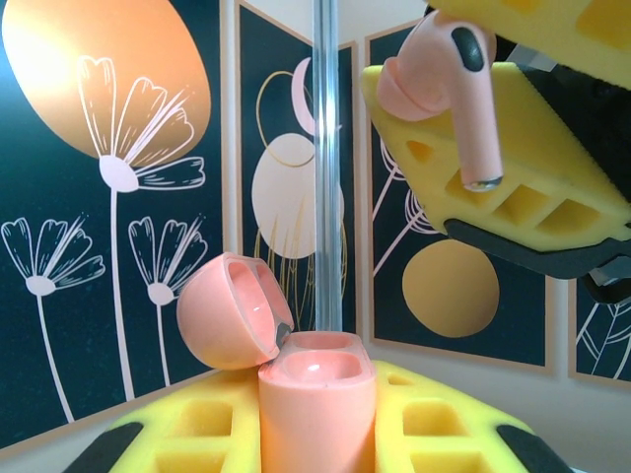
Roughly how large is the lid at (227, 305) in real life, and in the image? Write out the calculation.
Physical span ≈ 2.3 cm
Edges: (206, 263), (257, 365)
Span in pixels = √((257 − 206)² + (365 − 263)²) = 114 px
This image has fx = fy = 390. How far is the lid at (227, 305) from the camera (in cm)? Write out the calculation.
Distance = focal length × physical span ÷ span in pixels = 390 × 2.3 ÷ 114 = 7.9 cm
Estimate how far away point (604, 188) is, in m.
0.083
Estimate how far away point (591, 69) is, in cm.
6.1
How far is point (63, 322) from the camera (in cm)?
44.7
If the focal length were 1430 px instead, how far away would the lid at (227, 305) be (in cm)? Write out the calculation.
Distance = focal length × physical span ÷ span in pixels = 1430 × 2.3 ÷ 114 = 28.9 cm
